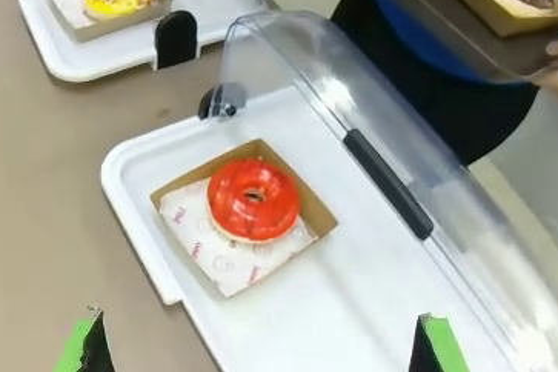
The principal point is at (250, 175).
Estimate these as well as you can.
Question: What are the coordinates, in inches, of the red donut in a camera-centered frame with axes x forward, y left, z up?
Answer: 21.1, -0.2, -1.0

